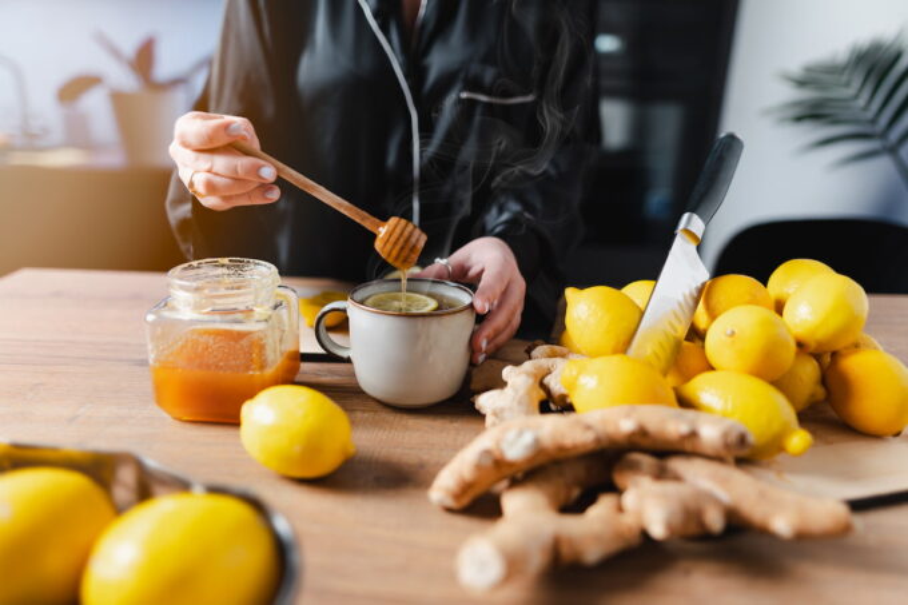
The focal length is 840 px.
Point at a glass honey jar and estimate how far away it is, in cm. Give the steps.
Location: (220, 338)
Edge pixels: (171, 416), (270, 263)
Size in the image = sqrt((270 - 171)**2 + (416 - 263)**2) = 182 px
Physical size ~ 12.4 cm
Depth = focal length * physical size / size in the image = 840 * 12.4 / 182 = 57.2 cm
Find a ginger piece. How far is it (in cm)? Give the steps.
Location: (578, 441)
Edge pixels: (437, 476), (741, 425)
Size in the image = sqrt((741 - 437)**2 + (476 - 425)**2) = 308 px
Physical size ~ 17.3 cm
Depth = focal length * physical size / size in the image = 840 * 17.3 / 308 = 47.2 cm
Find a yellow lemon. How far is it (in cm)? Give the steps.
Location: (749, 410)
Edge pixels: (693, 378), (809, 445)
Size in the image = sqrt((809 - 693)**2 + (445 - 378)**2) = 134 px
Physical size ~ 8.1 cm
Depth = focal length * physical size / size in the image = 840 * 8.1 / 134 = 50.8 cm
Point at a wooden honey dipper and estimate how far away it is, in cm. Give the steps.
Location: (386, 233)
Edge pixels: (235, 140), (418, 254)
Size in the image = sqrt((418 - 235)**2 + (254 - 140)**2) = 216 px
Physical size ~ 16.0 cm
Depth = focal length * physical size / size in the image = 840 * 16.0 / 216 = 62.2 cm
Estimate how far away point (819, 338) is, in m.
0.561
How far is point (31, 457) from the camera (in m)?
0.418
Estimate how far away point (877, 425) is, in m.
0.558
